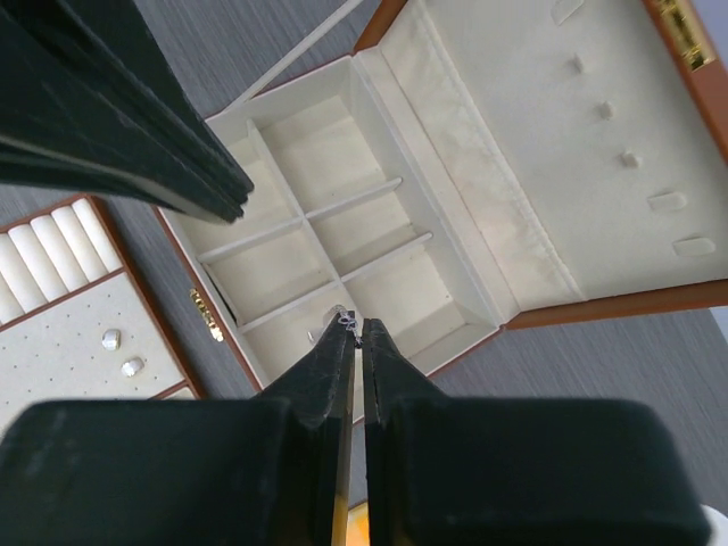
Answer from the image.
Question: what is distance of the point at <679, 280> to the camera
A: 73.3 cm
B: 22.6 cm
C: 40.7 cm
Answer: B

Question: what is distance of the point at <246, 228> to the camera
A: 34.3 cm
B: 70.4 cm
Answer: A

Question: what is distance of the point at <107, 320> to the camera
A: 53.9 cm
B: 30.7 cm
C: 17.5 cm
D: 94.7 cm
Answer: B

Question: what is distance of the point at <662, 158> to the camera
A: 20.2 cm
B: 38.1 cm
Answer: A

Question: what is distance of the point at <643, 125> to the camera
A: 9.5 cm
B: 20.2 cm
Answer: B

Question: what is distance of the point at <344, 381> to the camera
A: 9.0 cm
B: 6.1 cm
C: 2.8 cm
D: 4.1 cm
Answer: A

Question: What's the z-distance of the point at <311, 273> from the camera?
A: 8.9 cm
B: 17.8 cm
C: 35.3 cm
D: 4.5 cm
Answer: C

